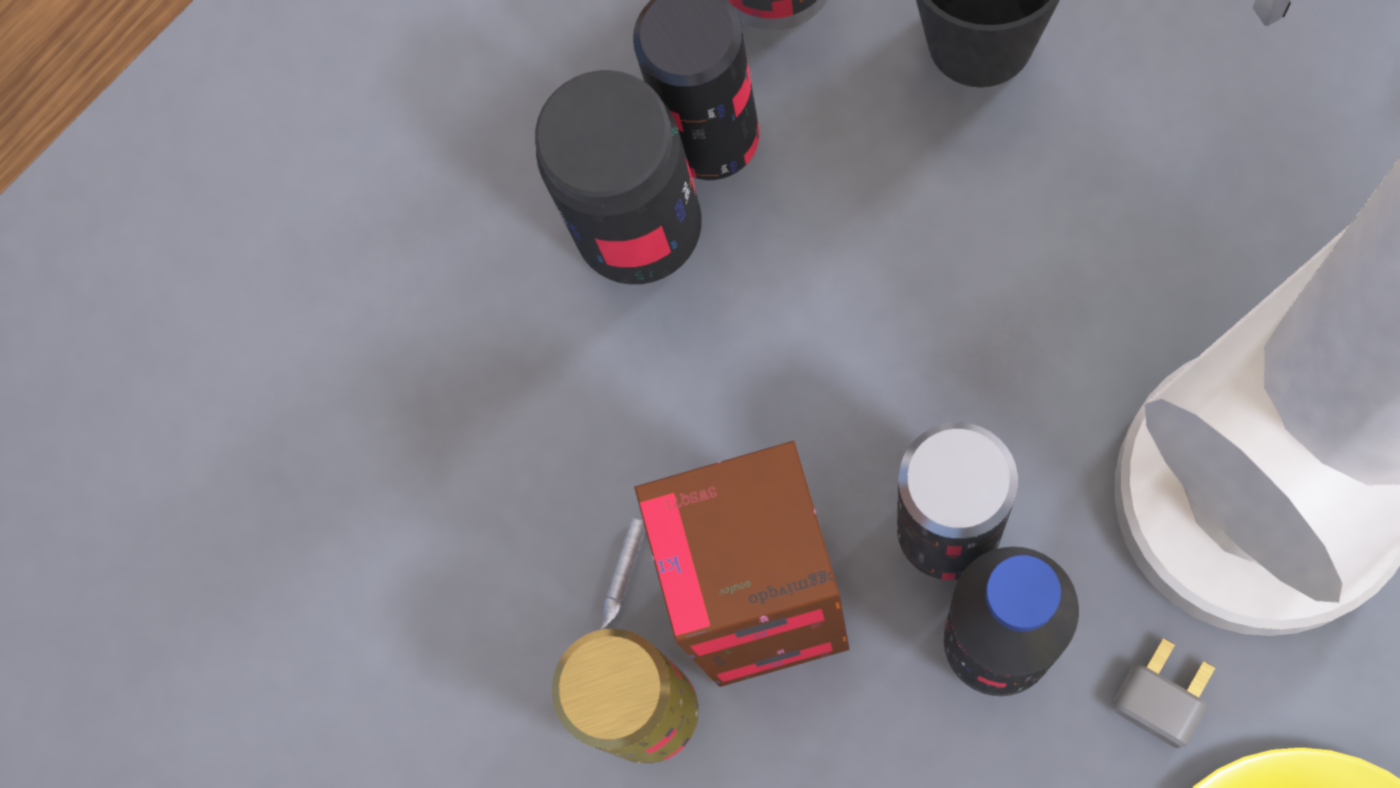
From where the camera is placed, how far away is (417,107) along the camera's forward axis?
1.03 m

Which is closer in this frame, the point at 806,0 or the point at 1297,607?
the point at 1297,607

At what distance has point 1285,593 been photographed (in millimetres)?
883

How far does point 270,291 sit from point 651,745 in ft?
1.16

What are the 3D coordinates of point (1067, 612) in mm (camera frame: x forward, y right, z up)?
(789, 159, -94)

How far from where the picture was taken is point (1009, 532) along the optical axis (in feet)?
3.08

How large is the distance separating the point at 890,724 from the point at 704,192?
0.995 feet

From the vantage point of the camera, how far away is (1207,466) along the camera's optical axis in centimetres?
74.8

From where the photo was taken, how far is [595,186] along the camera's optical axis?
2.830ft

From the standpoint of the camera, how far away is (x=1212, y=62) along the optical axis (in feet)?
3.25

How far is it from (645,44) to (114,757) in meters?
0.46

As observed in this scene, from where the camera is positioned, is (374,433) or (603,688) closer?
(603,688)

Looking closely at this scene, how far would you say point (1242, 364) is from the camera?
0.72m

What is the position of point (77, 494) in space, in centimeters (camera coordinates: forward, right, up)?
(99.4, -33.9, -5.5)

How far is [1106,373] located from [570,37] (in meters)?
0.35

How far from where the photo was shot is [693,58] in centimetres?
87.5

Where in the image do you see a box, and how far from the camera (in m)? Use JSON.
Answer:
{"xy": [744, 565], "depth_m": 0.745}

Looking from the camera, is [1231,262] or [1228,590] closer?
[1228,590]

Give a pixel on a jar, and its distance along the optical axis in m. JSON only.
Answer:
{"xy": [619, 176], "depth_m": 0.863}
